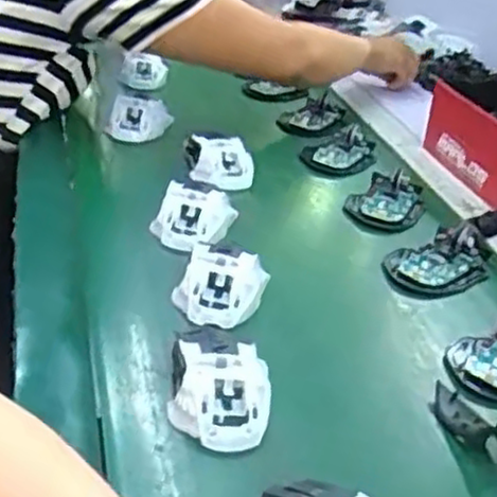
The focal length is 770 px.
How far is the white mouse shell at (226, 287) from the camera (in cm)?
62.0
